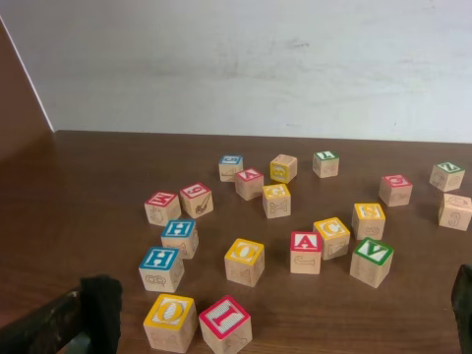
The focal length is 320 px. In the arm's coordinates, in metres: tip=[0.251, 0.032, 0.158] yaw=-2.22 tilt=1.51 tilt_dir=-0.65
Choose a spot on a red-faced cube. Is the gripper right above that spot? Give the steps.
Red-faced cube: pixel (163, 211)
Where the gripper would land: below the image
Gap right in the image ≈ -0.136 m
Gap up in the image ≈ 0.244 m
Image right, in the arm's axes = (cos(yaw), sin(yaw)) = (cos(-2.22), sin(-2.22)) = (-0.605, -0.797)
Image up, in the arm's axes = (-sin(yaw), cos(yaw)) = (0.797, -0.605)
Move = gap right * image right + gap up * image up = -0.136 * (-0.605, -0.797) + 0.244 * (0.797, -0.605) = (0.277, -0.039) m
Target = tip + move = (0.251, 0.032) + (0.277, -0.039) = (0.528, -0.007) m
Length of the move = sqrt(0.277^2 + (-0.039)^2) = 0.280 m
Lined up (within 0.02 m)? 0.280 >= 0.02, so no
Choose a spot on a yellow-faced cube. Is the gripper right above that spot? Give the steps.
Yellow-faced cube: pixel (170, 324)
Where the gripper would land: below the image
Gap right in the image ≈ -0.081 m
Gap up in the image ≈ 0.088 m
Image right, in the arm's axes = (cos(yaw), sin(yaw)) = (cos(-2.22), sin(-2.22)) = (-0.605, -0.797)
Image up, in the arm's axes = (-sin(yaw), cos(yaw)) = (0.797, -0.605)
Move = gap right * image right + gap up * image up = -0.081 * (-0.605, -0.797) + 0.088 * (0.797, -0.605) = (0.119, 0.011) m
Target = tip + move = (0.251, 0.032) + (0.119, 0.011) = (0.370, 0.043) m
Length of the move = sqrt(0.119^2 + 0.011^2) = 0.120 m
Lined up (within 0.02 m)? 0.120 >= 0.02, so no
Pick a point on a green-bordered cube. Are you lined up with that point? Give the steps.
Green-bordered cube: pixel (373, 254)
Where the gripper would land: below the image
Gap right in the image ≈ 0.091 m
Gap up in the image ≈ 0.163 m
Image right, in the arm's axes = (cos(yaw), sin(yaw)) = (cos(-2.22), sin(-2.22)) = (-0.605, -0.797)
Image up, in the arm's axes = (-sin(yaw), cos(yaw)) = (0.797, -0.605)
Move = gap right * image right + gap up * image up = 0.091 * (-0.605, -0.797) + 0.163 * (0.797, -0.605) = (0.075, -0.171) m
Target = tip + move = (0.251, 0.032) + (0.075, -0.171) = (0.326, -0.139) m
Length of the move = sqrt(0.075^2 + (-0.171)^2) = 0.187 m
Lined up (within 0.02 m)? 0.187 >= 0.02, so no
